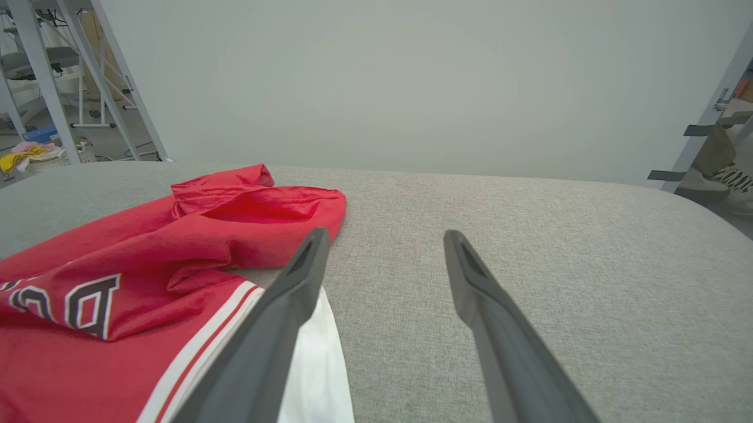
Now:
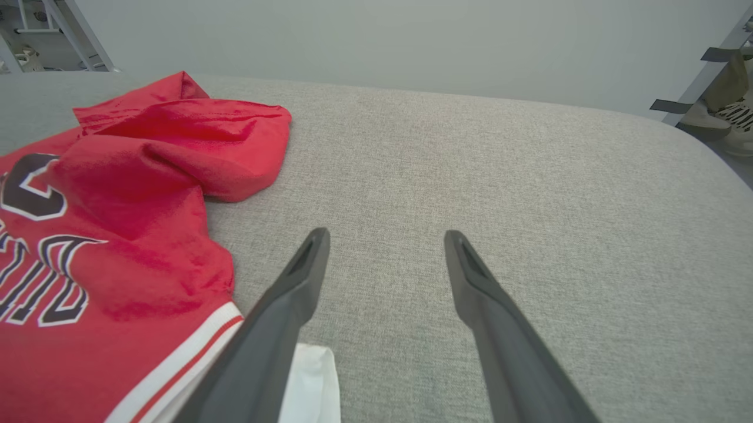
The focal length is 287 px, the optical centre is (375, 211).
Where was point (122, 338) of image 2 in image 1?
hidden
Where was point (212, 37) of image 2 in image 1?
[260, 133]
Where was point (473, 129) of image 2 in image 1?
[498, 203]
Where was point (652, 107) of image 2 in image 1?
[649, 177]
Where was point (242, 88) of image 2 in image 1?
[297, 175]
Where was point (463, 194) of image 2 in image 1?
[501, 257]
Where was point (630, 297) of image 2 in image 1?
[666, 341]
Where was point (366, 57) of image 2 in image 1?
[390, 146]
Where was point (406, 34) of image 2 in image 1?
[425, 128]
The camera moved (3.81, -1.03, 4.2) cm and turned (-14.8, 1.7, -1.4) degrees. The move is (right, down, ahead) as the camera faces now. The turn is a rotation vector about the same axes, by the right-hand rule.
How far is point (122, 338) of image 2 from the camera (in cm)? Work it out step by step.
In image 1: hidden, so can't triangulate
Depth ~ 14.3 cm
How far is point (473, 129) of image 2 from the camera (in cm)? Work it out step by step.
In image 1: (498, 203)
Lens distortion: small
Corrected for the turn = (498, 203) rotated by (14.8, -1.7, 1.4) degrees = (494, 130)
Parallax in x = 494 - 473 = 21 px
Pixels from centre = 494 - 375 = 119 px
Depth = (focal length * move right - pixels from centre * move ahead) / parallax = (287 * 3.81 - 119 * 4.2) / 21 = (1093.47 - 499.8) / 21 = 593.67 / 21 = 28.3 cm
